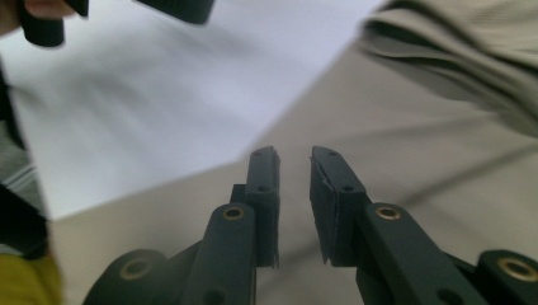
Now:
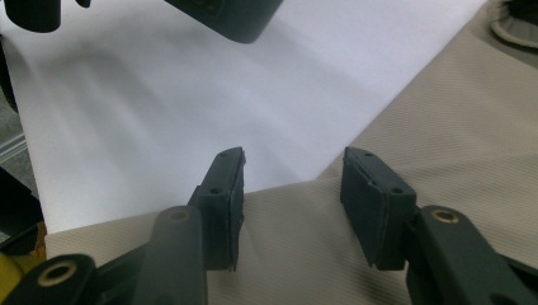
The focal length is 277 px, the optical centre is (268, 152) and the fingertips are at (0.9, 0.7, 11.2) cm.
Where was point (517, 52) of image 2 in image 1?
[386, 61]
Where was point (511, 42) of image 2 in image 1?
[381, 55]
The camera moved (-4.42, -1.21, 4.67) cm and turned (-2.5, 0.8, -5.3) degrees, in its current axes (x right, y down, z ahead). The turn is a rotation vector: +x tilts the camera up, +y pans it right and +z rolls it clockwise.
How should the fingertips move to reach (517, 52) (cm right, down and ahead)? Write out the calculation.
Match in image 1: (386, 61)
Lens distortion: small
Without the rotation = (386, 61) rotated by (2.5, -0.8, 5.3) degrees = (392, 59)
Shift in x = 392 - 517 = -125 px
Pixels from centre = 392 - 268 = 124 px
Depth = (focal length * move right - pixels from centre * move ahead) / shift = (277 * (-4.42) - 124 * 4.67) / (-125) = (-1224.34 - 579.08) / (-125) = -1803.42 / (-125) = 14.4 cm
Right of the camera = (x - centre x) * depth / focal length = (517 - 268) * 14.4 / 277 = 12.9 cm
Down from the camera = (y - centre y) * depth / focal length = (52 - 152) * 14.4 / 277 = -5.2 cm
From the fingertips = (right, down, depth) - fingertips = (12.9, -5.2, 14.4) - (0.9, 0.7, 11.2) = (12.0, -5.9, 3.2) cm
Between the fingers? no
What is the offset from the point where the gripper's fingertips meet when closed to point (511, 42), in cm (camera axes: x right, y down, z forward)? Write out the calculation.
Match in image 1: (381, 55)
Lens distortion: small
Without the rotation = (381, 55) rotated by (2.5, -0.8, 5.3) degrees = (387, 53)
Shift in x = 387 - 511 = -124 px
Pixels from centre = 387 - 268 = 119 px
Depth = (focal length * move right - pixels from centre * move ahead) / shift = (277 * (-4.42) - 119 * 4.67) / (-124) = (-1224.34 - 555.73) / (-124) = -1780.07 / (-124) = 14.4 cm
Right of the camera ~ 12.8 cm
Down from the camera ~ -5.7 cm
From the fingertips = (right, down, depth) - fingertips = (12.8, -5.7, 14.4) - (0.9, 0.7, 11.2) = (11.9, -6.4, 3.2) cm
Between the fingers? no
